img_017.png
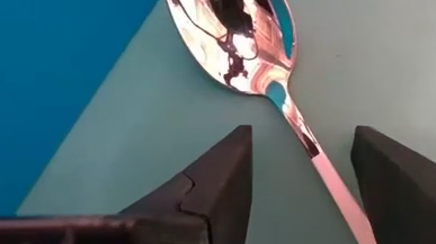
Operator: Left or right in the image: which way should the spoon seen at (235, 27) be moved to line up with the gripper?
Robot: right
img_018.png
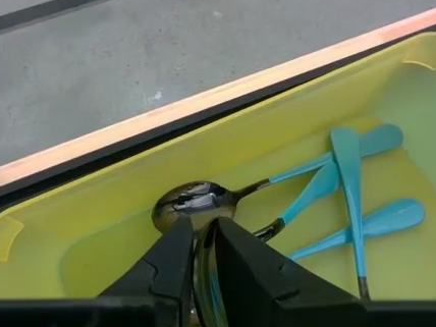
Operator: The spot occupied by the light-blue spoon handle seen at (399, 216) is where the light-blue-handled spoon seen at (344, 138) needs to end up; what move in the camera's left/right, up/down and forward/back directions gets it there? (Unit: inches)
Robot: right: 1.0 in, down: 1.9 in, back: 0.7 in
